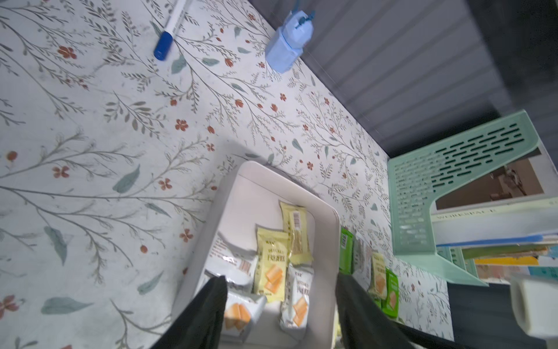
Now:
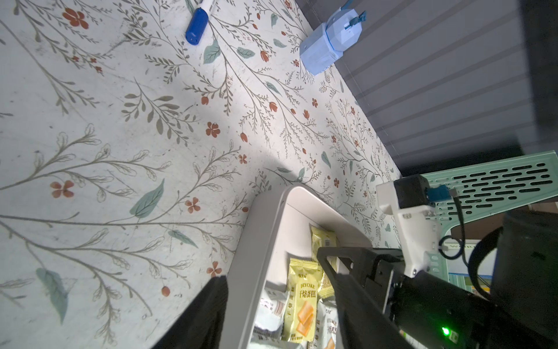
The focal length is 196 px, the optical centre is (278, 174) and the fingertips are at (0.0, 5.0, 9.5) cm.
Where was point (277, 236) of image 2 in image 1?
[227, 203]
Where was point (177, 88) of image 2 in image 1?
[149, 95]
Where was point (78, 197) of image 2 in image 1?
[72, 177]
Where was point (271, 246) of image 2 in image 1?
[221, 212]
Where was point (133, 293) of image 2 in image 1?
[117, 249]
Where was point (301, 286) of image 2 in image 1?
[268, 250]
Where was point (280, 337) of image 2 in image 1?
[250, 291]
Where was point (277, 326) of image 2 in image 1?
[245, 282]
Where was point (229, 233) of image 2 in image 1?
[199, 206]
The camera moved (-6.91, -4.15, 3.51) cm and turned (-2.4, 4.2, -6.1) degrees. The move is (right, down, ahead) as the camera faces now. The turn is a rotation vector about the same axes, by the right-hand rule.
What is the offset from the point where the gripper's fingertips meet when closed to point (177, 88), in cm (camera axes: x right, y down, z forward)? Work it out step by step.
In image 1: (149, 95)
Lens distortion: small
Without the rotation = (149, 95) rotated by (2.4, -4.2, 6.1) degrees = (135, 66)
Parallax in x = 135 − 177 = -42 px
Pixels from centre = 135 − 278 = -143 px
Depth = (focal length × move right − pixels from centre × move ahead) ÷ parallax = (196 × (-6.91) − (-143) × 3.51) ÷ (-42) = (-1354.36 − (-501.93)) ÷ (-42) = -852.43 ÷ (-42) = 20.3 cm
Right of the camera ≈ -10.5 cm
Down from the camera ≈ -8.3 cm
From the fingertips = (right, down, depth) − fingertips = (-10.5, -8.3, 20.3) − (0.0, 5.0, 9.5) = (-10.5, -13.3, 10.8) cm
Between the fingers? no
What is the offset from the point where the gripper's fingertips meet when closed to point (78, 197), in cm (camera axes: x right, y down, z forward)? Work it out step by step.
In image 1: (72, 177)
Lens distortion: small
Without the rotation = (72, 177) rotated by (2.4, -4.2, 6.1) degrees = (40, 144)
Parallax in y = 144 − 197 = -53 px
Pixels from centre = 144 − 174 = -30 px
Depth = (focal length × move down − pixels from centre × move ahead) ÷ parallax = (196 × (-4.15) − (-30) × 3.51) ÷ (-53) = (-813.4 − (-105.3)) ÷ (-53) = -708.1 ÷ (-53) = 13.4 cm
Right of the camera = (x − centre x) × depth ÷ focal length = (78 − 278) × 13.4 ÷ 196 = -13.7 cm
Down from the camera = (y − centre y) × depth ÷ focal length = (197 − 174) × 13.4 ÷ 196 = 1.6 cm
From the fingertips = (right, down, depth) − fingertips = (-13.7, 1.6, 13.4) − (0.0, 5.0, 9.5) = (-13.7, -3.4, 3.9) cm
Between the fingers? no
